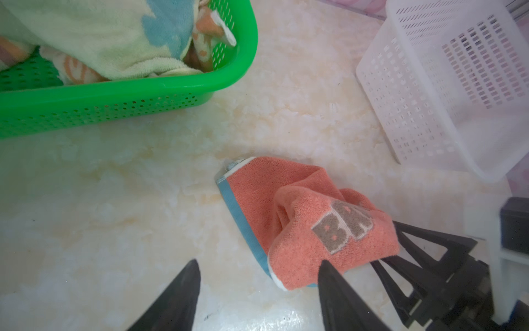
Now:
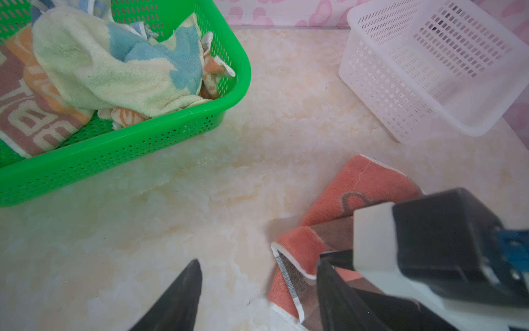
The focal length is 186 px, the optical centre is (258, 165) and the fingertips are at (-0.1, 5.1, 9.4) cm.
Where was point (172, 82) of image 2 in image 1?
[144, 33]
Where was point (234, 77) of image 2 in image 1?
[234, 47]
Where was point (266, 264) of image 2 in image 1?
[233, 277]
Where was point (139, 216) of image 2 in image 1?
[86, 198]
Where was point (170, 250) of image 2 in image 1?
[121, 246]
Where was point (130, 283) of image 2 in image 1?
[62, 281]
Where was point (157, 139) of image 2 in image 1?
[118, 107]
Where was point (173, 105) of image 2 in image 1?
[143, 67]
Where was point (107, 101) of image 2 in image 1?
[41, 38]
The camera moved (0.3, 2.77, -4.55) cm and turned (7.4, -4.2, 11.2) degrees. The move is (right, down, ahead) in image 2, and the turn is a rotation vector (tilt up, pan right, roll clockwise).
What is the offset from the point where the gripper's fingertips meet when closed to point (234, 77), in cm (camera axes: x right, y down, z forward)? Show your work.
In image 1: (234, 47)
Lens distortion: small
Without the rotation = (234, 47) rotated by (-7.4, 4.2, -11.2) degrees = (230, 84)
Shift in y = 84 - 77 = 7 px, too small to triangulate
Estimated depth ≈ 24.1 cm
Right of the camera ≈ -3.0 cm
Down from the camera ≈ -10.6 cm
From the fingertips = (right, down, depth) - fingertips = (-3.0, -10.6, 24.1) - (-0.1, 5.1, 9.4) = (-2.9, -15.7, 14.7) cm
Between the fingers? no
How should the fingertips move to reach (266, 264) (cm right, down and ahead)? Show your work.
In image 1: (233, 277)
Lens distortion: small
Without the rotation = (233, 277) rotated by (-7.4, 4.2, -11.2) degrees = (272, 314)
Shift in y = 314 - 264 = 50 px
Pixels from centre = 314 - 165 = 149 px
Depth = (focal length * move down - pixels from centre * move ahead) / shift = (186 * 2.77 - 149 * (-4.55)) / 50 = (515.22 - (-677.95)) / 50 = 1193.17 / 50 = 23.9 cm
Right of the camera ≈ 1.1 cm
Down from the camera ≈ 11.9 cm
From the fingertips = (right, down, depth) - fingertips = (1.1, 11.9, 23.9) - (-0.1, 5.1, 9.4) = (1.2, 6.8, 14.5) cm
Between the fingers? no
